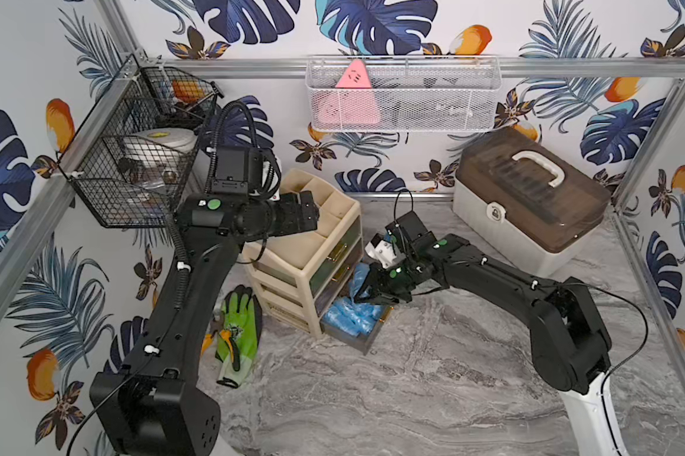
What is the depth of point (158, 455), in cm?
46.2
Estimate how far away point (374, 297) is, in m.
0.830
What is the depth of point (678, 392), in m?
0.893
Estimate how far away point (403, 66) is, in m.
0.931
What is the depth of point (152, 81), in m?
0.957
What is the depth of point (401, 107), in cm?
97.2
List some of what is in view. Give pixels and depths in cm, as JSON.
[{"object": "blue bag roll one", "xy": [333, 316], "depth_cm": 95.0}, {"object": "blue bag roll two", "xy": [363, 324], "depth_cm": 94.1}, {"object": "green black work glove", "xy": [242, 323], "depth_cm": 97.6}, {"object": "pink triangle item", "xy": [353, 93], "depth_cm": 94.3}, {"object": "brown lid storage box", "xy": [539, 208], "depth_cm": 93.6}]
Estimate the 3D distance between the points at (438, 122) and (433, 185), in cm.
36.2
